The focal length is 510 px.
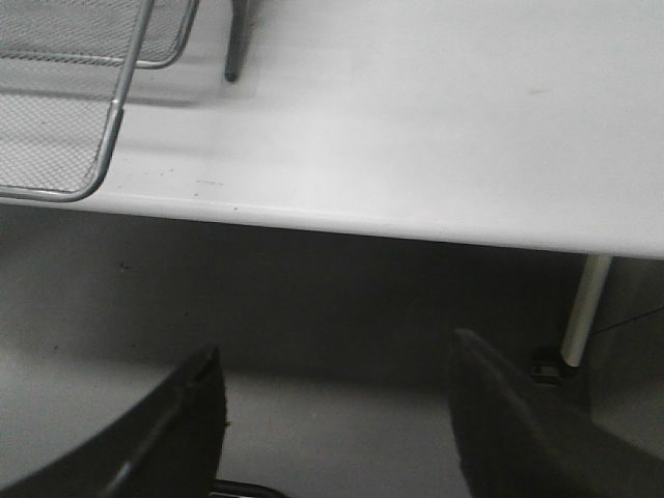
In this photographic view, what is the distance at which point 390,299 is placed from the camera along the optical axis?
3.663 feet

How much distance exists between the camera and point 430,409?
103.9 cm

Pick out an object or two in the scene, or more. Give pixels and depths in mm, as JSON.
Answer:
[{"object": "table leg", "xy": [583, 310], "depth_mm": 859}]

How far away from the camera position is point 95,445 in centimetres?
7.4

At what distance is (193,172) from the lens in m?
0.388

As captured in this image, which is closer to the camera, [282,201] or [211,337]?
[282,201]

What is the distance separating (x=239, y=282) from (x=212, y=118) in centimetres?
76.7

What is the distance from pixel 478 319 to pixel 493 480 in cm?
105.6

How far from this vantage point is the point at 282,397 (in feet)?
3.466

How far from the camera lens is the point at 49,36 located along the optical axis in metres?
0.427

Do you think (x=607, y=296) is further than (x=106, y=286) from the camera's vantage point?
No

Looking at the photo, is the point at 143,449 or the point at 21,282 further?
the point at 21,282

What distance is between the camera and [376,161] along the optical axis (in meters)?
0.388

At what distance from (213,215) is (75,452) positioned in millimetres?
317

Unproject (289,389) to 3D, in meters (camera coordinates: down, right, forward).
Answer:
(0.316, -0.081, 1.061)

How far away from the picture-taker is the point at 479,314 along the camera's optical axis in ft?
3.595

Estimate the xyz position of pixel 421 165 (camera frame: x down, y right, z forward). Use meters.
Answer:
(-0.054, 0.070, 0.386)

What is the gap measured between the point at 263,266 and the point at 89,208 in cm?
76.7
